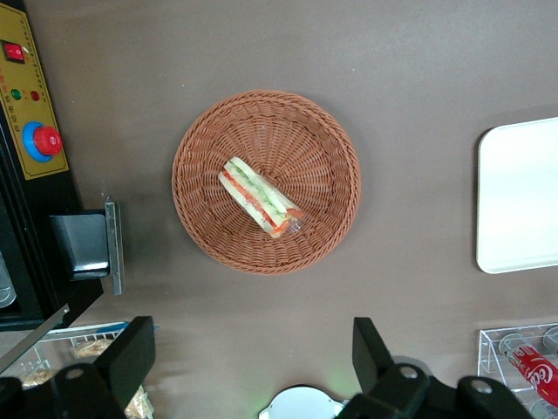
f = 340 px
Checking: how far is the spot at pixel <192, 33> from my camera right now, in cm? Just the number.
51.0
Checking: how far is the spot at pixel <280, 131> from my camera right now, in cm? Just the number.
53.7
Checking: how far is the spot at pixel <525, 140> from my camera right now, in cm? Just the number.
54.7
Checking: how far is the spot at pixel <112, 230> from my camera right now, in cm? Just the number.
52.7
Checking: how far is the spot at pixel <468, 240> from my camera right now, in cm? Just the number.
60.7
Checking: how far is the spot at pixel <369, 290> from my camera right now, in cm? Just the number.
64.2
